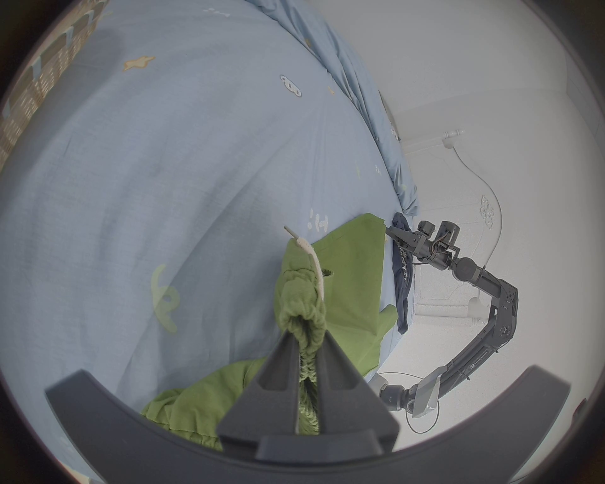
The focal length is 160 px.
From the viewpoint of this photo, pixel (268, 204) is 184 millimeters away.
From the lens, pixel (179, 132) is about 105 millimeters away.
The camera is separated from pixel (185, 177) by 115 millimeters.
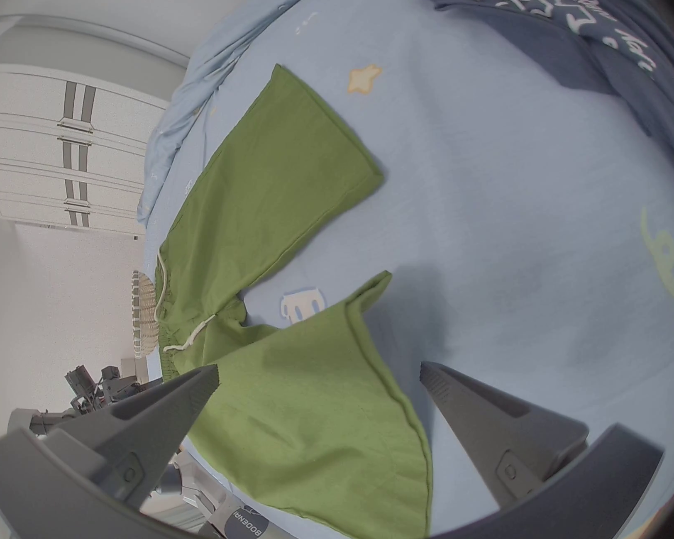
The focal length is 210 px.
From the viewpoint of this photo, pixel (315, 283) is 162 millimeters away.
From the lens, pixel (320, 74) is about 168 millimeters away.
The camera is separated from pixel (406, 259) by 118 millimeters.
